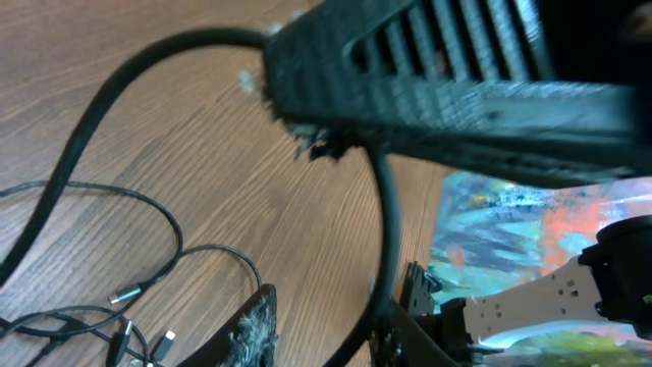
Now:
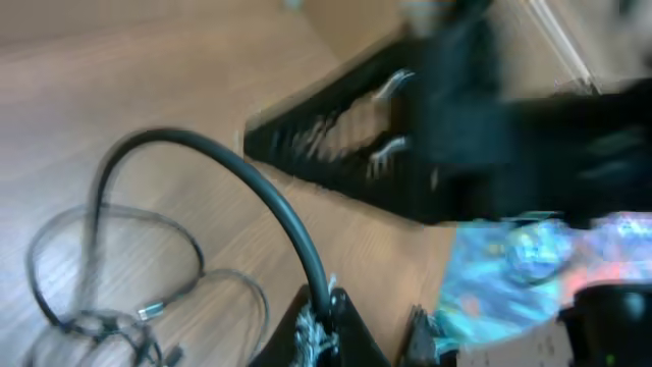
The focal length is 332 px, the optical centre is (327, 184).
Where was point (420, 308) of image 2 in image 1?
[416, 265]
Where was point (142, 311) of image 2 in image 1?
[115, 301]
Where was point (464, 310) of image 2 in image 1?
[451, 262]
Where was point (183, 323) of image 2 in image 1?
[168, 309]
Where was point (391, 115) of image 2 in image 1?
moved
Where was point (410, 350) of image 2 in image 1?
[410, 306]
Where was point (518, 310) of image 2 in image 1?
[503, 257]
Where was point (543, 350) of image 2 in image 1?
[565, 295]
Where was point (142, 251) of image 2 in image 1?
[107, 232]
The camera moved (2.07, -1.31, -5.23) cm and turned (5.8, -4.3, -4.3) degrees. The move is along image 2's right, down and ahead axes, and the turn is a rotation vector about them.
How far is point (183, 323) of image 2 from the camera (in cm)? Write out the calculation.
Match in image 1: (168, 309)
Lens distortion: small
Corrected for the turn = (168, 309) rotated by (-5.8, 4.3, 4.3) degrees = (182, 332)
Disparity in y = 332 - 323 = 9 px, too small to triangulate
Depth by eye ≈ 41.5 cm
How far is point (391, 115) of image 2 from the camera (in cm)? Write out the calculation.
Match in image 1: it moved, so can't triangulate
Depth by eye ≈ 11.6 cm
